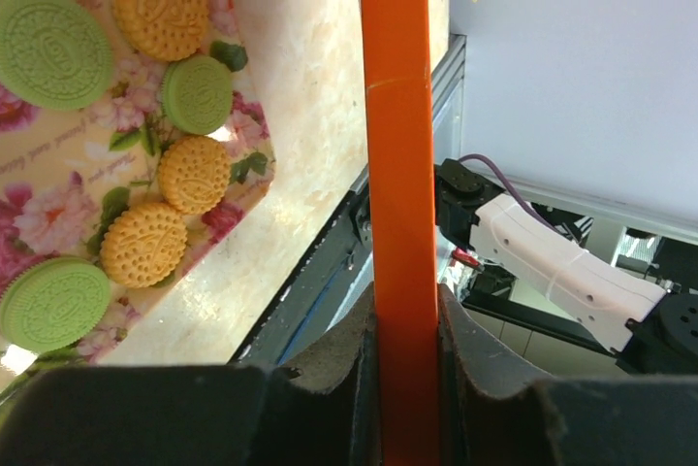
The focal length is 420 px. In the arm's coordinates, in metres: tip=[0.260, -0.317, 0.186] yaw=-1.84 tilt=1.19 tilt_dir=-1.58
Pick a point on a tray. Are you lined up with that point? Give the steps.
Tray: at (75, 159)
Where the gripper would land if it went straight down: (92, 194)
Gap right in the image ≈ 0.000 m
Gap up in the image ≈ 0.019 m
Image right, in the arm's axes = (cos(yaw), sin(yaw)) = (cos(-1.84), sin(-1.84)) = (-0.266, -0.964)
Image up, in the arm's axes = (-sin(yaw), cos(yaw)) = (0.964, -0.266)
Move = gap right × image right + gap up × image up = 0.000 × (-0.266, -0.964) + 0.019 × (0.964, -0.266) = (0.018, -0.005) m
New position = tip + move = (0.260, -0.317) + (0.018, -0.005) = (0.278, -0.322) m
Distance to move = √(0.018² + (-0.005)²) = 0.019 m
Lined up (within 0.02 m)? 0.019 < 0.02, so yes
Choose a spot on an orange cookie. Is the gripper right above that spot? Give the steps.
Orange cookie: at (143, 243)
Where the gripper would land if it went straight down: (92, 194)
Gap right in the image ≈ 0.008 m
Gap up in the image ≈ -0.033 m
Image right, in the arm's axes = (cos(yaw), sin(yaw)) = (cos(-1.84), sin(-1.84)) = (-0.266, -0.964)
Image up, in the arm's axes = (-sin(yaw), cos(yaw)) = (0.964, -0.266)
Move = gap right × image right + gap up × image up = 0.008 × (-0.266, -0.964) + (-0.033) × (0.964, -0.266) = (-0.034, 0.001) m
New position = tip + move = (0.260, -0.317) + (-0.034, 0.001) = (0.226, -0.316) m
Distance to move = √((-0.034)² + 0.001²) = 0.034 m
Lined up (within 0.02 m)? 0.034 ≥ 0.02, so no
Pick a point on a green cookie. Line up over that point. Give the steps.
Green cookie: at (198, 77)
Where the gripper would land if it went straight down: (92, 194)
Gap right in the image ≈ 0.073 m
Gap up in the image ≈ 0.038 m
Image right, in the arm's axes = (cos(yaw), sin(yaw)) = (cos(-1.84), sin(-1.84)) = (-0.266, -0.964)
Image up, in the arm's axes = (-sin(yaw), cos(yaw)) = (0.964, -0.266)
Move = gap right × image right + gap up × image up = 0.073 × (-0.266, -0.964) + 0.038 × (0.964, -0.266) = (0.017, -0.080) m
New position = tip + move = (0.260, -0.317) + (0.017, -0.080) = (0.277, -0.397) m
Distance to move = √(0.017² + (-0.080)²) = 0.082 m
Already lined up (within 0.02 m)? 0.082 ≥ 0.02, so no
